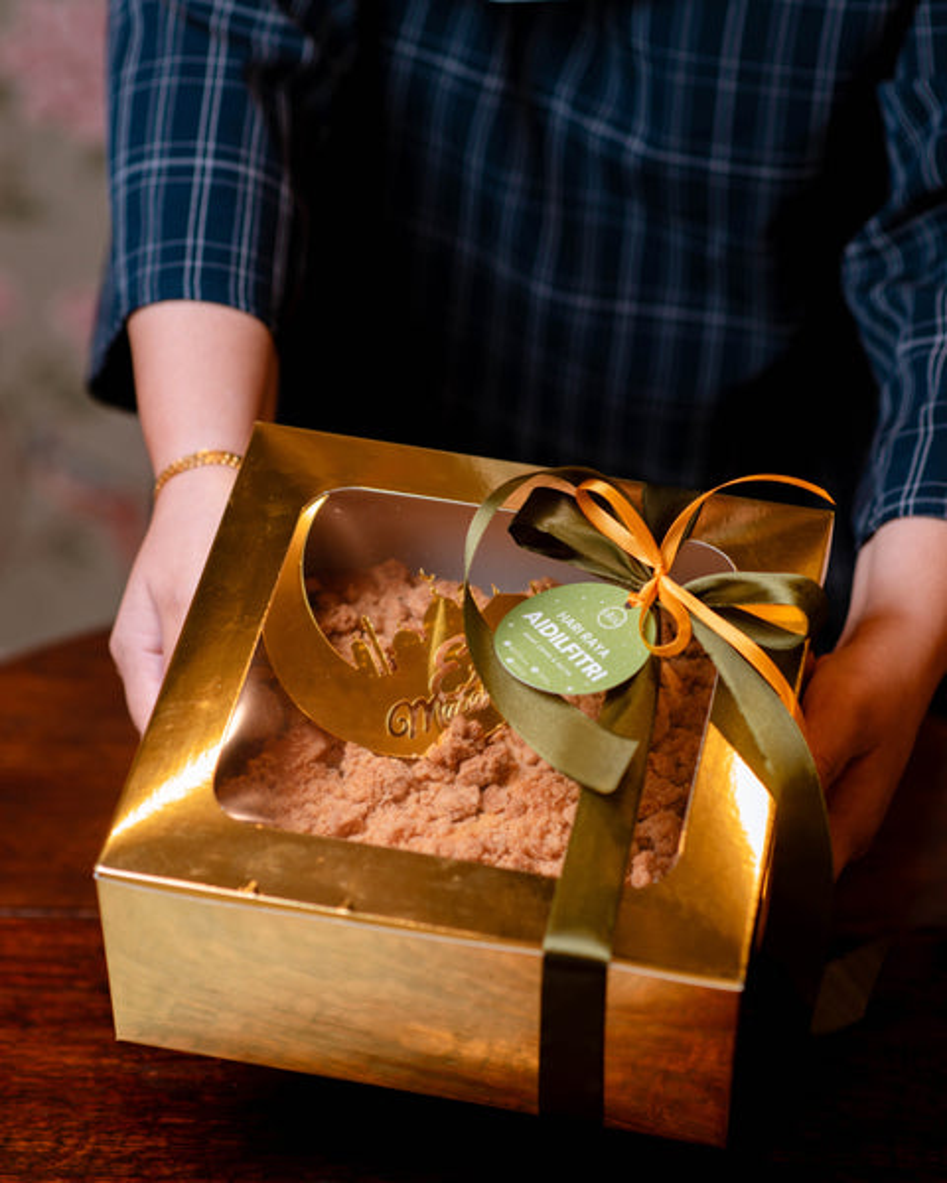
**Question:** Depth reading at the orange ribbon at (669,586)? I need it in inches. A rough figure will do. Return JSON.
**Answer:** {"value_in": 25}

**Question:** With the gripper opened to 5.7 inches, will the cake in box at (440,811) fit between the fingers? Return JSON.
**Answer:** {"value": false}

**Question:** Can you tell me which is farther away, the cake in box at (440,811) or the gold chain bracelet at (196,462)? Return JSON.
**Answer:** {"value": "gold chain bracelet"}

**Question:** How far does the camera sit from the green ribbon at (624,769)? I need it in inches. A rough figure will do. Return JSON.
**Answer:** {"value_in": 24}

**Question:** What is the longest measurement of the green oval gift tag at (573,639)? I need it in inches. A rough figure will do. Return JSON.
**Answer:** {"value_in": 2}

